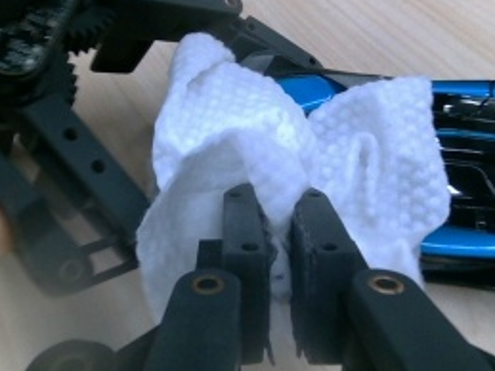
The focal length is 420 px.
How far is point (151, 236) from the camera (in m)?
0.093
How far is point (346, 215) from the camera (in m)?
0.093
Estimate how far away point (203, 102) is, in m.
0.092
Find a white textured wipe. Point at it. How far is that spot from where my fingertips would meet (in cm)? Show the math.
Where the fingertips would meet: pixel (267, 216), depth: about 11.2 cm
White textured wipe: pixel (236, 136), depth: about 8.8 cm
Forward = object depth - fingertip depth = 8.8 - 11.2 = -2.4 cm
Right of the fingertips: about -0.9 cm
Down from the fingertips: about -1.8 cm
Total distance = sqrt(forward^2 + right^2 + down^2) = sqrt((-2.4)^2 + (-0.9)^2 + (-1.8)^2) = 3.1 cm
